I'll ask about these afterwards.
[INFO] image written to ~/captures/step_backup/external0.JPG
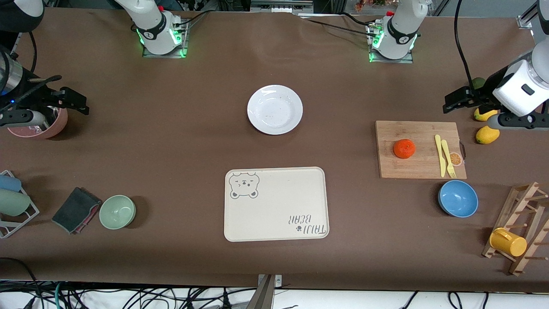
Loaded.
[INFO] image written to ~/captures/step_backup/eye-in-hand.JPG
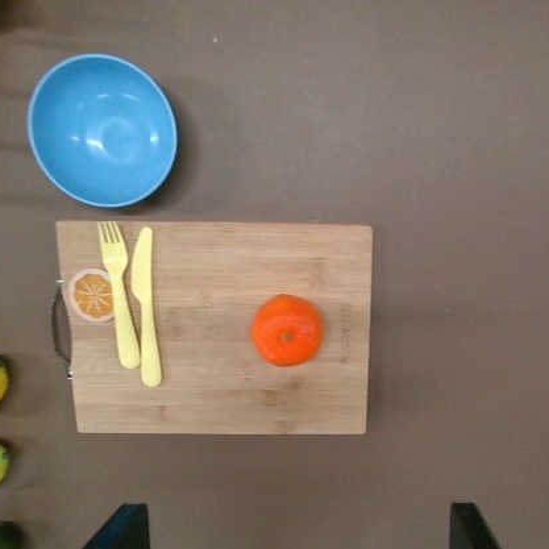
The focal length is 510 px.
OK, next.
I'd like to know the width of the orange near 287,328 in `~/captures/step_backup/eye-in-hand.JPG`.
7.3 cm.
